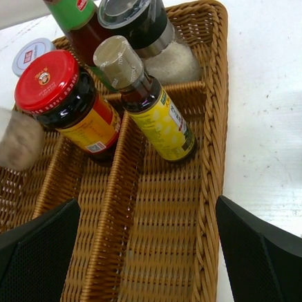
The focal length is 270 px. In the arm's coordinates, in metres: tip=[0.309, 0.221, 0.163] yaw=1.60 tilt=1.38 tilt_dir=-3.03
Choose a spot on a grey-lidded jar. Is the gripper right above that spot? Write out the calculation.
Grey-lidded jar: pixel (142, 31)
Spot straight below the gripper: (191, 237)
Offset right in the picture: about -0.013 m
Offset up in the picture: about 0.173 m
Picture right, in the arm's axes = (cos(yaw), sin(yaw)) = (cos(1.60), sin(1.60)) = (-0.029, 1.000)
Picture up, in the arm's axes = (-sin(yaw), cos(yaw)) = (-1.000, -0.029)
Move = offset right * picture right + offset up * picture up = -0.013 * (-0.029, 1.000) + 0.173 * (-1.000, -0.029) = (-0.173, -0.018) m
New position = tip + move = (0.309, 0.221) + (-0.173, -0.018) = (0.136, 0.203) m
Distance to move = sqrt((-0.173)^2 + (-0.018)^2) = 0.174 m
Lined up (within 0.02 m)? 0.174 >= 0.02, so no
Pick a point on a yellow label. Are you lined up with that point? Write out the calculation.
Yellow label: pixel (151, 111)
Spot straight below the gripper: (191, 237)
Offset right in the picture: about -0.012 m
Offset up in the picture: about 0.093 m
Picture right, in the arm's axes = (cos(yaw), sin(yaw)) = (cos(1.60), sin(1.60)) = (-0.029, 1.000)
Picture up, in the arm's axes = (-sin(yaw), cos(yaw)) = (-1.000, -0.029)
Move = offset right * picture right + offset up * picture up = -0.012 * (-0.029, 1.000) + 0.093 * (-1.000, -0.029) = (-0.093, -0.015) m
New position = tip + move = (0.309, 0.221) + (-0.093, -0.015) = (0.216, 0.206) m
Distance to move = sqrt((-0.093)^2 + (-0.015)^2) = 0.094 m
Lined up (within 0.02 m)? 0.094 >= 0.02, so no
